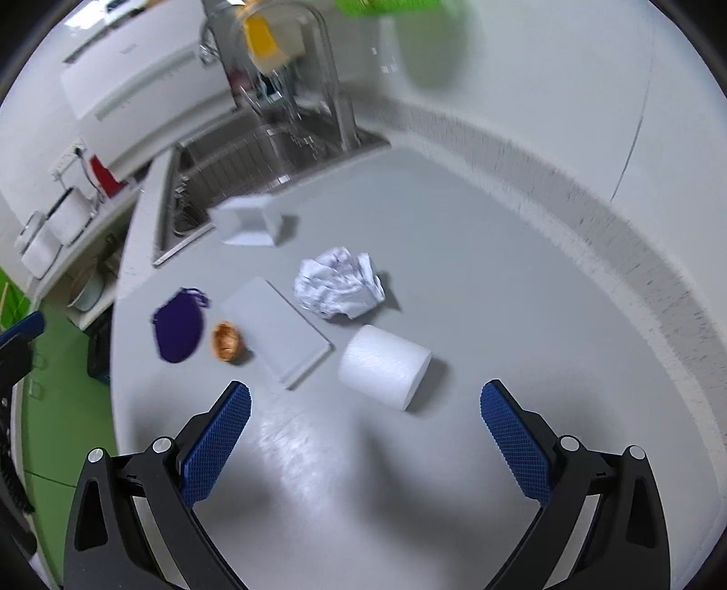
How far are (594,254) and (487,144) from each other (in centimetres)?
18.2

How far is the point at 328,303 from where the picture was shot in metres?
0.196

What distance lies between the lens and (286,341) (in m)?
0.219

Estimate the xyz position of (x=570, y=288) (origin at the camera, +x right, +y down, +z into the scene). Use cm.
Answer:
(18.9, -1.9, 20.8)

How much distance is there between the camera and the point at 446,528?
0.132m

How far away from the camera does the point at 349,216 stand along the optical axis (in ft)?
0.962

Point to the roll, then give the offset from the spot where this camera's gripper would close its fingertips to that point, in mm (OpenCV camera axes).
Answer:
(384,366), offset (9, -4, 26)

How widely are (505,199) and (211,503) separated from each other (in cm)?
41.7

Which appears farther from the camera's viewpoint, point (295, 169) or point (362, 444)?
point (295, 169)

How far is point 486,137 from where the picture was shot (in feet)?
0.892

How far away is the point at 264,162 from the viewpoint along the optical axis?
1.911 feet

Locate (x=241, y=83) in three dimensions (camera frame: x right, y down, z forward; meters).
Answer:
(-0.464, -0.837, 0.705)

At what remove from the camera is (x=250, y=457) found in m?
0.172

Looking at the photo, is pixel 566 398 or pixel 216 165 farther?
pixel 216 165

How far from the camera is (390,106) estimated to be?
0.386 metres

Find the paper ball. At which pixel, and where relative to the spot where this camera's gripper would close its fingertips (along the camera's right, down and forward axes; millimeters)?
(338, 289), offset (-20, -50, 65)

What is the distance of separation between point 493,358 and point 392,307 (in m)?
0.089

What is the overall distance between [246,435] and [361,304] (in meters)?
0.133

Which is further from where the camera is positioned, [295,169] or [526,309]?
[295,169]
